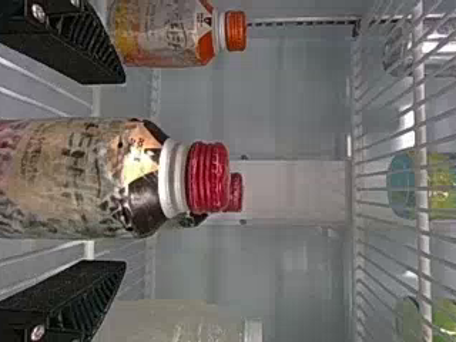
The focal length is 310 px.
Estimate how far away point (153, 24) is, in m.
0.29
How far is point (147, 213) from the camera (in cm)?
14.9
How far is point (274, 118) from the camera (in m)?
0.45
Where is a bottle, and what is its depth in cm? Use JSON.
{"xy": [89, 178], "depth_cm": 14.0}
